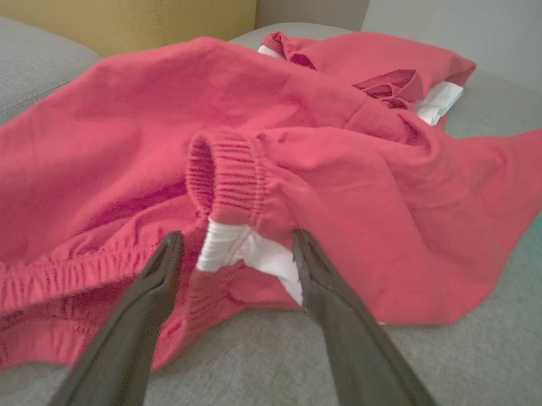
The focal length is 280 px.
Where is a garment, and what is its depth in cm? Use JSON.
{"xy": [209, 141], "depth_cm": 10.0}
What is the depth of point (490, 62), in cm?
60.2
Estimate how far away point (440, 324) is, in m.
0.139
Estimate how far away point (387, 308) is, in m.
0.120
